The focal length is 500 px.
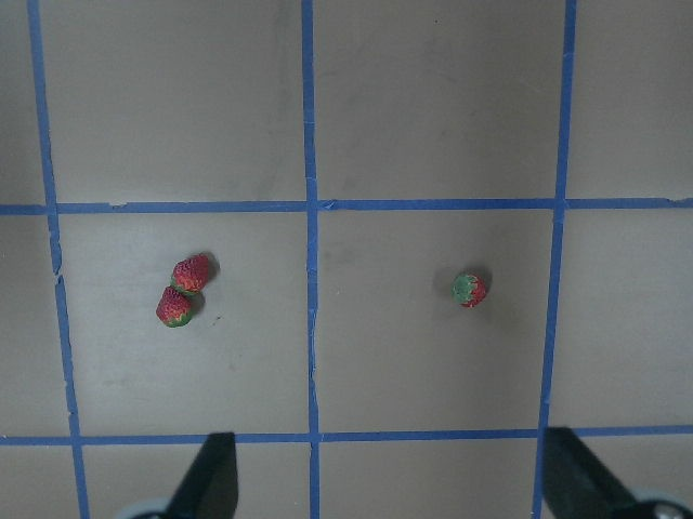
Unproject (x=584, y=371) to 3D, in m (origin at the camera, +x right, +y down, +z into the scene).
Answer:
(0.242, 0.113, 0.514)

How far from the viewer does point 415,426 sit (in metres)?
0.521

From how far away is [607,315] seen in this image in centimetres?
50.3

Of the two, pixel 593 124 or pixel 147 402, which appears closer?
pixel 593 124

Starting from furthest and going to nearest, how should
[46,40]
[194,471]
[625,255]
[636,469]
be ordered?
[636,469], [625,255], [46,40], [194,471]

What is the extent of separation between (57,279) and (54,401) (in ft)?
0.420

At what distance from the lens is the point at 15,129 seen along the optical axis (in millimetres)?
455

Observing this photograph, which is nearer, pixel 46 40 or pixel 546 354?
pixel 46 40

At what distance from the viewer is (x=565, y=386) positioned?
517 mm

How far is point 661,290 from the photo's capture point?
49.9 centimetres

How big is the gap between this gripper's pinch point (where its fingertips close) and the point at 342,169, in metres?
0.342

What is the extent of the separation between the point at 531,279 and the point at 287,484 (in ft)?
1.082

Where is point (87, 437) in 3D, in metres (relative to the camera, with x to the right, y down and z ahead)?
(-0.268, 0.181, 0.514)

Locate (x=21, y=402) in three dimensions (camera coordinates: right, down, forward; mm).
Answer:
(-330, 143, 505)

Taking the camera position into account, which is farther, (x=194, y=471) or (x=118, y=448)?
(x=118, y=448)

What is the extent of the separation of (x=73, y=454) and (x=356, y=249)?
0.363 m

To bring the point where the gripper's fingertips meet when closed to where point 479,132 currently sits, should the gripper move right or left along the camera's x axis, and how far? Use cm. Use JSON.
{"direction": "right", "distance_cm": 10.9}

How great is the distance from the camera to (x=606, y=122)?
0.467m

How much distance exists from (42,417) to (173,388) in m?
0.138

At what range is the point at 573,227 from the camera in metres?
0.486

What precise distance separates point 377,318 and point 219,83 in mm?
265

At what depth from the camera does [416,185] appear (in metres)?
0.474

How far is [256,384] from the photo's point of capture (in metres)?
0.508

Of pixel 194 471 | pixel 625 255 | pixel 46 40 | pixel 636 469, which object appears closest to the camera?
pixel 194 471

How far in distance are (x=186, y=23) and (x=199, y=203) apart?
6.27 inches

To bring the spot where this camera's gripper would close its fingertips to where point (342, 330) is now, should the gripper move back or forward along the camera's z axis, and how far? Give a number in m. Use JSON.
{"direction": "forward", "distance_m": 0.339}

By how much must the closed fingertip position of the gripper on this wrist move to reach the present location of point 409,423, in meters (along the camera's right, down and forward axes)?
(0.052, 0.110, 0.360)
